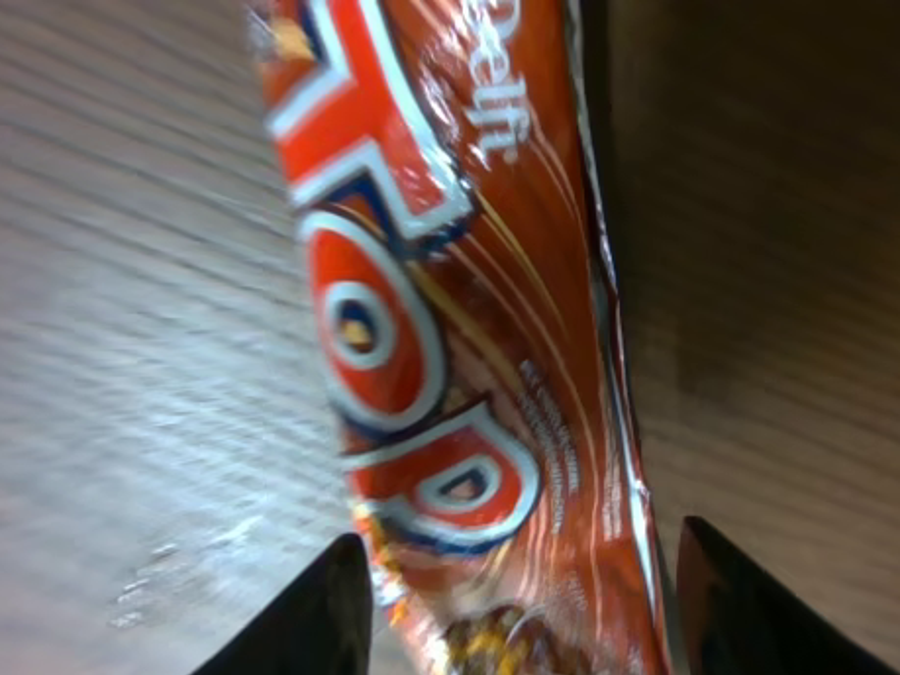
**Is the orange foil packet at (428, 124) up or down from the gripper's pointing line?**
up

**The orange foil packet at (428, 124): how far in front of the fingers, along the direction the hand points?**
0.6 inches

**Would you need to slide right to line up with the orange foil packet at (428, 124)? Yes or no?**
no

